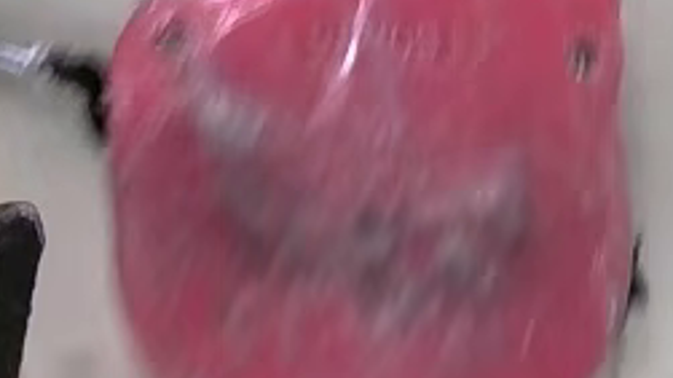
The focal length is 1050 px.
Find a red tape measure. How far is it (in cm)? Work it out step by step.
Position in the image: (374, 215)
Edge pixels: (113, 241), (627, 212)
Apparent size = √((627 − 113)² + (241 − 212)²) = 515 px
Actual size ≈ 5.7 cm
Depth = focal length × actual size ÷ apparent size = 1050 × 5.7 ÷ 515 = 11.6 cm
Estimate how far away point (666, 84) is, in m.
0.13
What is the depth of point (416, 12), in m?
0.11
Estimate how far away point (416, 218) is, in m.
0.11
